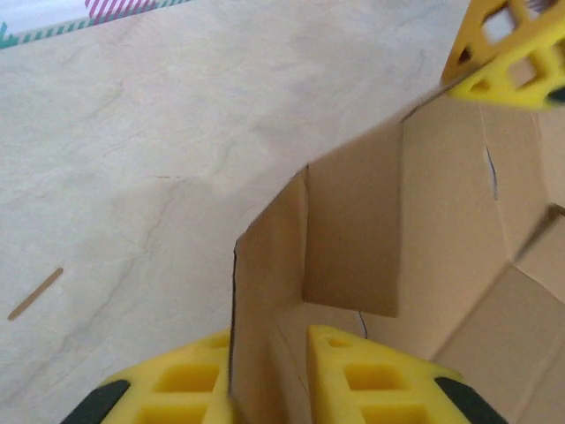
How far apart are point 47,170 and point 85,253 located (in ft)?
0.298

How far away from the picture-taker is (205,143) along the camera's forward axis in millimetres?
307

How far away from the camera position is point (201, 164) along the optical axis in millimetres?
292

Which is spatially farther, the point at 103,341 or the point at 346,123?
the point at 346,123

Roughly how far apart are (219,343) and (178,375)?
12 millimetres

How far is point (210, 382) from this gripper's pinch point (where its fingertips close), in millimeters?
26

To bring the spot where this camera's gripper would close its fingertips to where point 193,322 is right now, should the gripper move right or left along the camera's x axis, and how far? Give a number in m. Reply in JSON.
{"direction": "left", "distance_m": 0.053}

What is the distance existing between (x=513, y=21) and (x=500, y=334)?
7.59 inches

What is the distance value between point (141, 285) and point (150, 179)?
0.092 meters

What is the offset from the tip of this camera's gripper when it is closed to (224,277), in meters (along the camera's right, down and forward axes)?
(-0.037, 0.009, 0.143)

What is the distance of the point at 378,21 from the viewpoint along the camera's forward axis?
457 millimetres

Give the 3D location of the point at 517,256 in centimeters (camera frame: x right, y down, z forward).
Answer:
(18.4, 3.3, 26.3)

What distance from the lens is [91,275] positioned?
23.0cm

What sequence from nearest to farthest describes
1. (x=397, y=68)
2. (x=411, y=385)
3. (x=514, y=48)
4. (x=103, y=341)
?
(x=411, y=385) → (x=514, y=48) → (x=103, y=341) → (x=397, y=68)

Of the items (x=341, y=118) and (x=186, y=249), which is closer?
(x=186, y=249)

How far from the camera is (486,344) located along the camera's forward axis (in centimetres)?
22.0

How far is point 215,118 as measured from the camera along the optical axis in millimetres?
325

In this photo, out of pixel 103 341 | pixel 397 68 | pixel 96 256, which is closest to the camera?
pixel 103 341

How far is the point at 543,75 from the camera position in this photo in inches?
4.51

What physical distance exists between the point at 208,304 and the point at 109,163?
151 mm

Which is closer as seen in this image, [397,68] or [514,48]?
[514,48]

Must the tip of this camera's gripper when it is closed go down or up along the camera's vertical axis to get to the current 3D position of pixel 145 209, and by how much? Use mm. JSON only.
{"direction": "up", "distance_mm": 38}

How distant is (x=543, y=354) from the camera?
0.219 meters

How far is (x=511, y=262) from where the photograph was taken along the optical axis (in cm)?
25.9

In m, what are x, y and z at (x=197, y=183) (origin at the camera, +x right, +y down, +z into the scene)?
(-0.065, -0.024, 0.280)

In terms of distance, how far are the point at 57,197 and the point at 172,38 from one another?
0.239m

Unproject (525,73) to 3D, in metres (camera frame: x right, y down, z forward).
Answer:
(0.086, -0.048, 0.119)
